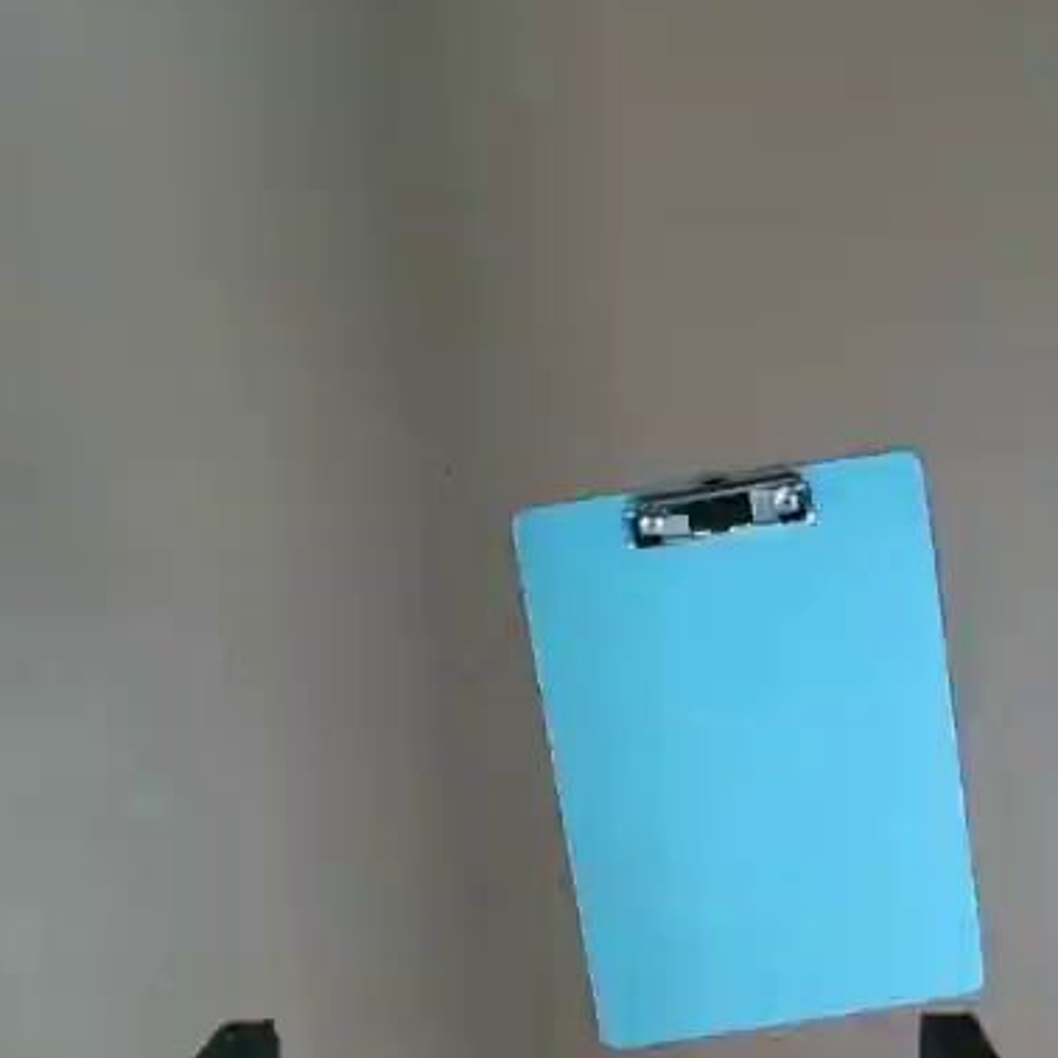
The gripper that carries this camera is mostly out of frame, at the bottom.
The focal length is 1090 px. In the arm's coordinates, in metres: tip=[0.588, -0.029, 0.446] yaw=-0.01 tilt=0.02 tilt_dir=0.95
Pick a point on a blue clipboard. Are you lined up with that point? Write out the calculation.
Blue clipboard: at (737, 631)
Spot straight below the gripper: (646, 666)
Gap right in the image: about 0.051 m
Gap up in the image: about 0.019 m
Image right, in the arm's axes = (cos(yaw), sin(yaw)) = (cos(-0.01), sin(-0.01)) = (1.000, -0.010)
Image up, in the arm's axes = (-sin(yaw), cos(yaw)) = (0.010, 1.000)
Move = gap right * image right + gap up * image up = 0.051 * (1.000, -0.010) + 0.019 * (0.010, 1.000) = (0.051, 0.018) m
New position = tip + move = (0.588, -0.029) + (0.051, 0.018) = (0.639, -0.011) m
Distance to move = sqrt(0.051^2 + 0.018^2) = 0.054 m
Lined up (within 0.02 m)? 0.054 >= 0.02, so no
